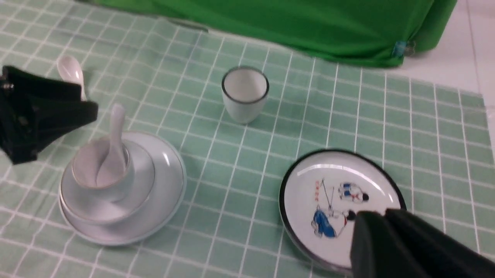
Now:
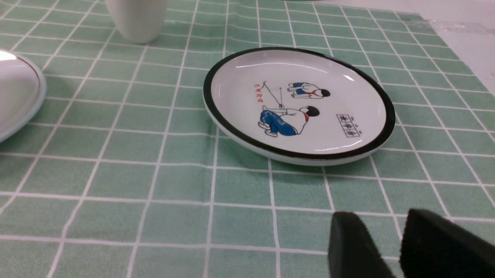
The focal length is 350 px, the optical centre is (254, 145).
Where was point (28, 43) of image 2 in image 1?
[170, 118]
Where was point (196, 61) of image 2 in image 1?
[278, 147]
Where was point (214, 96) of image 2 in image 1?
[286, 197]
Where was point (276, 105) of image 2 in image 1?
[327, 206]
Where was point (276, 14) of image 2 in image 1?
[350, 89]
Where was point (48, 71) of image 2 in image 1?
[184, 149]
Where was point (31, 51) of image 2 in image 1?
[173, 127]
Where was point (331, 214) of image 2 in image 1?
out of view
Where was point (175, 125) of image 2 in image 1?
[258, 213]
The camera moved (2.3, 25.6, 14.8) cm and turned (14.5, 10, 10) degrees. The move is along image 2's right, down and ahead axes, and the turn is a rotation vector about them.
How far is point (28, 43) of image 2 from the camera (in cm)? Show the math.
Same point in image 1: (170, 118)
Lens distortion: small
Without the rotation = (170, 118) rotated by (-14.5, -10, -10) degrees = (104, 230)
Disparity in y = 230 - 43 = 187 px
Pixels from centre = 230 - 145 = 85 px
Depth = (focal length · move down - pixels from centre · move ahead) / disparity = (350 · 25.6 - 85 · 14.8) / 187 = (8960 - 1258) / 187 = 7702 / 187 = 41.2 cm
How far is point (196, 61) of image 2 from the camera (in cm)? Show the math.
Same point in image 1: (278, 147)
Lens distortion: small
Without the rotation = (278, 147) rotated by (-14.5, -10, -10) degrees = (224, 239)
Disparity in y = 239 - 61 = 178 px
Pixels from centre = 239 - 145 = 94 px
Depth = (focal length · move down - pixels from centre · move ahead) / disparity = (350 · 25.6 - 94 · 14.8) / 178 = (8960 - 1391.2) / 178 = 7568.8 / 178 = 42.5 cm
